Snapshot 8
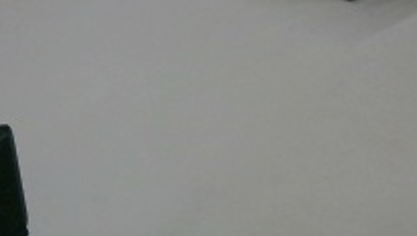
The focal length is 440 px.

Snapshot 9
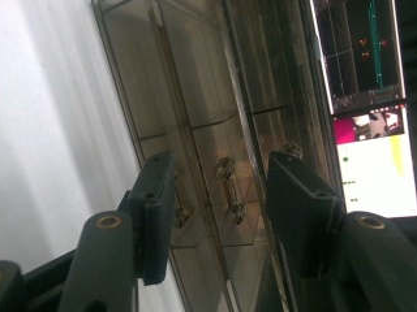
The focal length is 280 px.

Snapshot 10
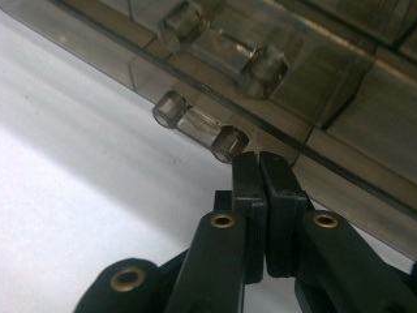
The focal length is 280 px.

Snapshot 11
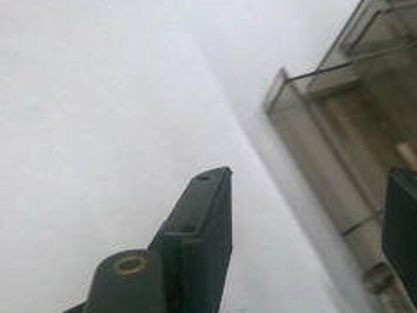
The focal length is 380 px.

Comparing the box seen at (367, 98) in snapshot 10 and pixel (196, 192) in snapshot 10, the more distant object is pixel (196, 192) in snapshot 10.
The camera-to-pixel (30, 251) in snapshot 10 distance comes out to 9.9 cm.
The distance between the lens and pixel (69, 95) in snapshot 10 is 12.3 cm.
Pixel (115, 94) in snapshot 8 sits 27.6 cm from the camera.
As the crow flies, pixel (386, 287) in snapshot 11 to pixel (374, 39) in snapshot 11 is 10.9 cm.
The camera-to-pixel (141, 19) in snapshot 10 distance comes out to 9.0 cm.
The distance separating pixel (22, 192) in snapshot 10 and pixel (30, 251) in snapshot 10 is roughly 2.1 cm.
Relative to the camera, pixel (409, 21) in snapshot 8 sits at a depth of 34.0 cm.
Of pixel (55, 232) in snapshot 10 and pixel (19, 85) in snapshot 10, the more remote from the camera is pixel (19, 85) in snapshot 10.
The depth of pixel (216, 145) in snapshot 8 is 23.5 cm.
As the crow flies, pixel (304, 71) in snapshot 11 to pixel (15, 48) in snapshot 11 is 14.7 cm.
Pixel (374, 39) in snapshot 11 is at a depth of 16.1 cm.
